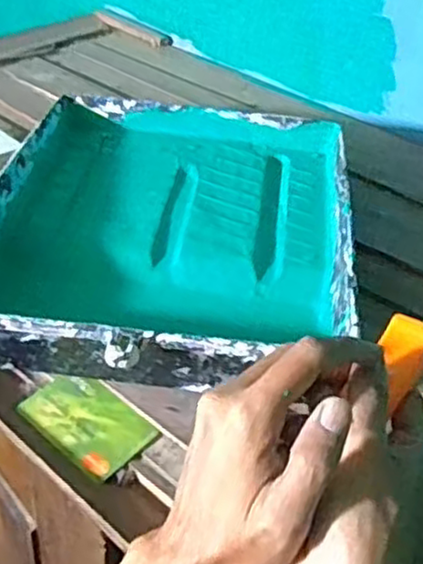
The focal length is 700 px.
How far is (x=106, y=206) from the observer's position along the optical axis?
60.8 cm

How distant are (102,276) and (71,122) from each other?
205 millimetres

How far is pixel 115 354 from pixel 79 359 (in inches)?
2.18

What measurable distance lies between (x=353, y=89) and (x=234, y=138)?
250 mm

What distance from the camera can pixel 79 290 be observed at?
538mm

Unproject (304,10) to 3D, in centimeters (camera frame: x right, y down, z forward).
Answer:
(11.7, -34.4, 85.9)

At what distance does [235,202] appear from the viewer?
2.063ft

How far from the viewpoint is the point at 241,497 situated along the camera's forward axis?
30.8cm

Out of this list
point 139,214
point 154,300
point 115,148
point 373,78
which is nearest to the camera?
point 154,300

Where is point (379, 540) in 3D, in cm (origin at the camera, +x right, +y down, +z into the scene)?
(6.9, 10.6, 29.5)

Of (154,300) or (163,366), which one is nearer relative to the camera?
(163,366)

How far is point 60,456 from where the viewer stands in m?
0.456

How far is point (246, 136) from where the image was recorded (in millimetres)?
689

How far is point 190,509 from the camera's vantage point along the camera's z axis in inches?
13.09

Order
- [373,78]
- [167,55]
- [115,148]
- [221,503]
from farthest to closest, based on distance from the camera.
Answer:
[167,55], [373,78], [115,148], [221,503]

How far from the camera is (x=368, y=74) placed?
0.832 meters

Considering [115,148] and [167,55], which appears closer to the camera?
[115,148]

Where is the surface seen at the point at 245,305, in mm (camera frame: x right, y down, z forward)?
(27, 18, 549)

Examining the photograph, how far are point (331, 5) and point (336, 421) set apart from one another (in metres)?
0.669

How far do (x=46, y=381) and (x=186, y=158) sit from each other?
0.891ft

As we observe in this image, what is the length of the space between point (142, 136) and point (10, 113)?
23.4 cm

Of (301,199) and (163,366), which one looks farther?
(301,199)

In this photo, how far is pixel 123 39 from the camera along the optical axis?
1.022 m
